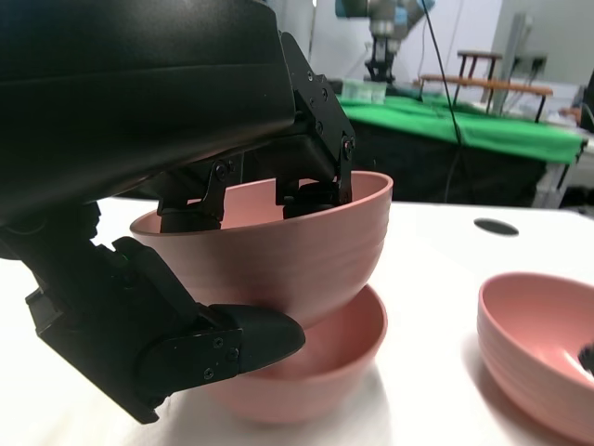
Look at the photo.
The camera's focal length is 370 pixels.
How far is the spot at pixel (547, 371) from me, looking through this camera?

0.177 metres

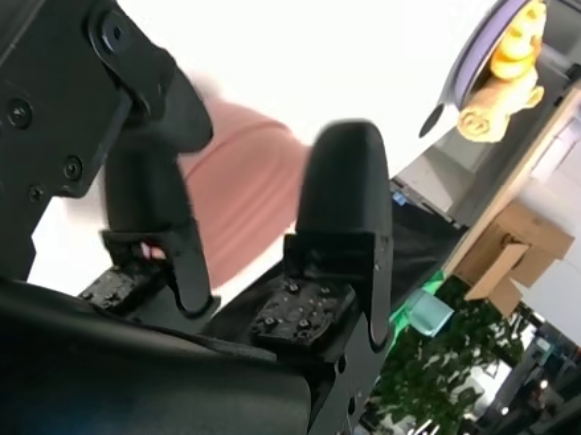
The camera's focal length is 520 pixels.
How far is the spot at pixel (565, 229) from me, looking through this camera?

2.075 metres

